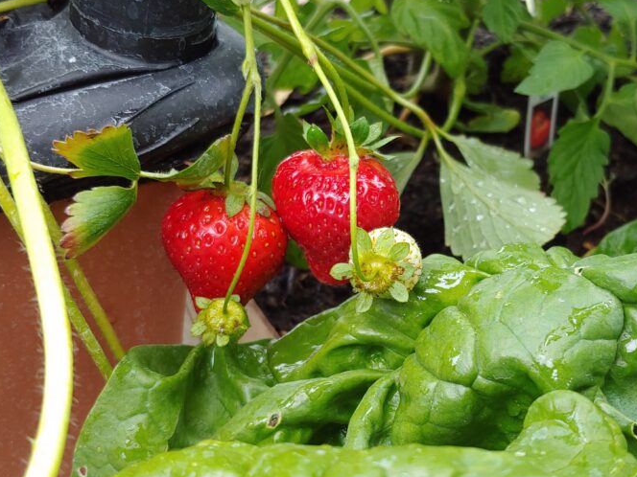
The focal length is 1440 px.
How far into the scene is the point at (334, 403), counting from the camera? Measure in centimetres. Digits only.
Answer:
34.6
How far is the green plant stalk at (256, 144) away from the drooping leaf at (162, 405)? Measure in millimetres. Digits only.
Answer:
68
